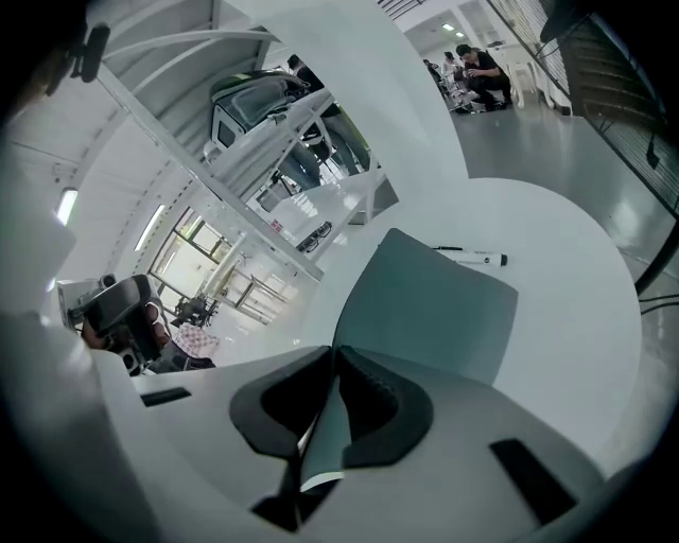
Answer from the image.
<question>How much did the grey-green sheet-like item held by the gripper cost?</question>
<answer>Can't tell from the photo.</answer>
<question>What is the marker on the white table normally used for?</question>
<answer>It is normally used for writing or drawing on a surface such as a whiteboard or paper.</answer>
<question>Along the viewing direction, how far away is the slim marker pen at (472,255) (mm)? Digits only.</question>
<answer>166</answer>
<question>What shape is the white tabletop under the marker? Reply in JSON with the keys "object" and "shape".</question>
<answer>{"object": "white tabletop", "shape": "round"}</answer>
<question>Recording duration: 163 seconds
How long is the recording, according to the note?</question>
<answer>163 seconds</answer>
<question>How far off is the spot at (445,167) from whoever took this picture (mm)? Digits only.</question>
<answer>400</answer>
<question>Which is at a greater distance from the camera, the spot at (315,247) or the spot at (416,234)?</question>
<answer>spot at (315,247)</answer>
